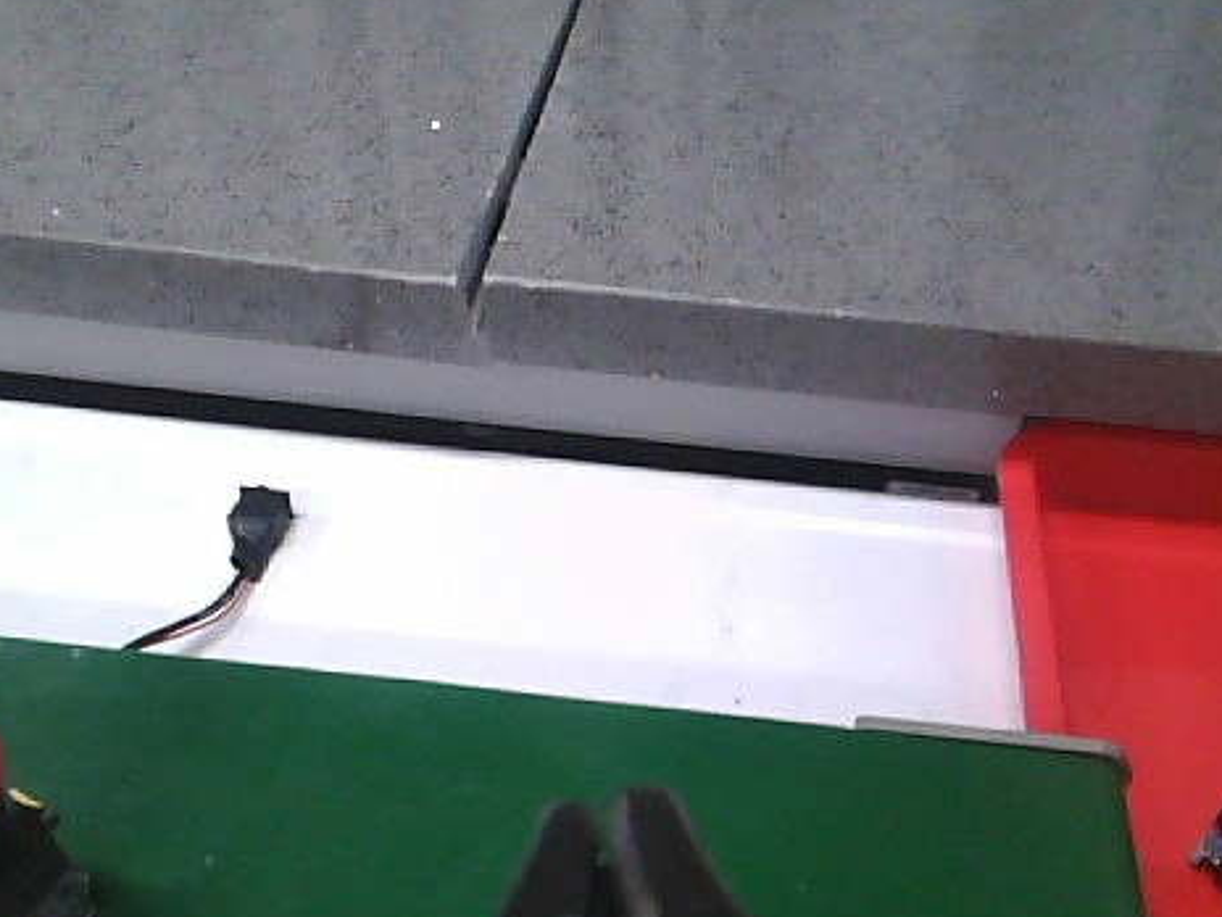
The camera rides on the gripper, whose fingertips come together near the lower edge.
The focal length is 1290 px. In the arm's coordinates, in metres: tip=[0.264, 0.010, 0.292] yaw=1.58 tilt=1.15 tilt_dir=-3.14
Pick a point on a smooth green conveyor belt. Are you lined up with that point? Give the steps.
Smooth green conveyor belt: at (304, 841)
Going straight down, the gripper lands: below the image
Offset right in the image ≈ -0.084 m
Offset up in the image ≈ 0.135 m
Image right, in the arm's axes = (cos(yaw), sin(yaw)) = (cos(1.58), sin(1.58)) = (-0.009, 1.000)
Image up, in the arm's axes = (-sin(yaw), cos(yaw)) = (-1.000, -0.009)
Move = offset right * image right + offset up * image up = -0.084 * (-0.009, 1.000) + 0.135 * (-1.000, -0.009) = (-0.134, -0.085) m
Target = tip + move = (0.264, 0.010) + (-0.134, -0.085) = (0.130, -0.075) m
Length of the move = sqrt((-0.134)^2 + (-0.085)^2) = 0.159 m
Lined up (within 0.02 m)? 0.159 >= 0.02, so no
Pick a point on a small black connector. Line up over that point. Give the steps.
Small black connector: at (264, 512)
Going straight down, the gripper lands: below the image
Offset right in the image ≈ -0.136 m
Offset up in the image ≈ 0.314 m
Image right, in the arm's axes = (cos(yaw), sin(yaw)) = (cos(1.58), sin(1.58)) = (-0.009, 1.000)
Image up, in the arm's axes = (-sin(yaw), cos(yaw)) = (-1.000, -0.009)
Move = offset right * image right + offset up * image up = -0.136 * (-0.009, 1.000) + 0.314 * (-1.000, -0.009) = (-0.313, -0.139) m
Target = tip + move = (0.264, 0.010) + (-0.313, -0.139) = (-0.049, -0.129) m
Length of the move = sqrt((-0.313)^2 + (-0.139)^2) = 0.342 m
Lined up before moving (within 0.02 m)? 0.342 >= 0.02, so no
